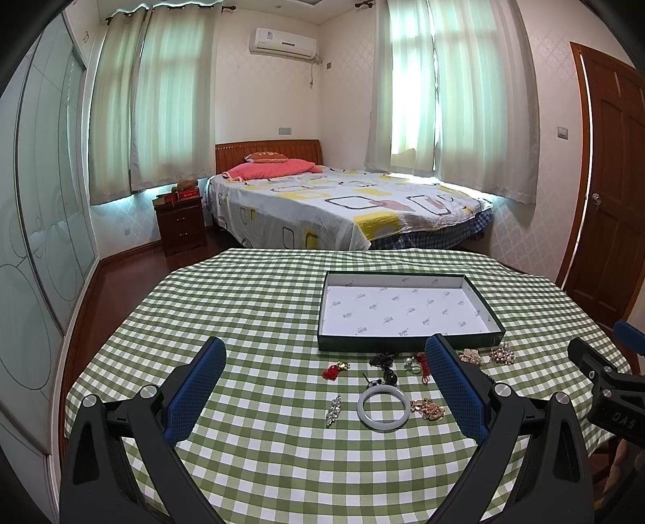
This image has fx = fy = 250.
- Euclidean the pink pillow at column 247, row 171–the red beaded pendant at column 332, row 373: 217.8 cm
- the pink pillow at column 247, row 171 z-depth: 208.4 cm
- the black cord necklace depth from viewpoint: 34.6 cm
